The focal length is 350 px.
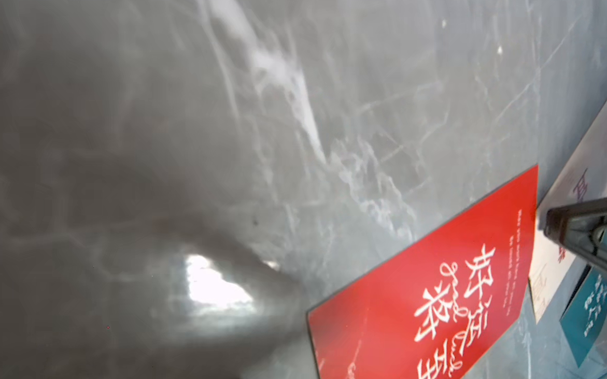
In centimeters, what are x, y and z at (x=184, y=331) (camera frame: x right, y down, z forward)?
(-2.7, 3.1, 8.0)

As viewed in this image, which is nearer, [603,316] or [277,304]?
[277,304]

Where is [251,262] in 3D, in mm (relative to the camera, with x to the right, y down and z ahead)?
(-13, 17, 86)

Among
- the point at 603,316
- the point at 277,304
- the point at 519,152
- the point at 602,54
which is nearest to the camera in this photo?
the point at 277,304

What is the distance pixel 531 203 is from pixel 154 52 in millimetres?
181

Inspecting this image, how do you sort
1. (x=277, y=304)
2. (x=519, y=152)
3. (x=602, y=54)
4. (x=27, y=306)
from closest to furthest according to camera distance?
1. (x=27, y=306)
2. (x=277, y=304)
3. (x=519, y=152)
4. (x=602, y=54)

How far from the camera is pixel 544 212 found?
0.607 feet

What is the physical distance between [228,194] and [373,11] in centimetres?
5.7

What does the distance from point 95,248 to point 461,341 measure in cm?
16.2

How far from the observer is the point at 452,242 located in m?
0.14

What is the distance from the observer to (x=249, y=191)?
81 mm

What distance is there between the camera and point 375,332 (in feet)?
0.40

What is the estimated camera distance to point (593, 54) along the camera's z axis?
0.17m

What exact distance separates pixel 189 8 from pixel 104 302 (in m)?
0.06

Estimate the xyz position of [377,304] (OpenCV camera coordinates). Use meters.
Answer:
(0.026, 0.037, 0.118)

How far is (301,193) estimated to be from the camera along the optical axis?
89 millimetres

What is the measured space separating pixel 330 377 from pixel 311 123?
7.8 centimetres

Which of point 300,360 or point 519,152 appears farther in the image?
point 519,152

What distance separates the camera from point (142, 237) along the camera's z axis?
0.07m

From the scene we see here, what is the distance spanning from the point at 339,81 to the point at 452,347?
133mm

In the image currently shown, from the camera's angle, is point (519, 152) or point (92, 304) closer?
point (92, 304)

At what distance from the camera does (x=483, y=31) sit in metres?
0.12

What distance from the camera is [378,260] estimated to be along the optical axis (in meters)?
0.11
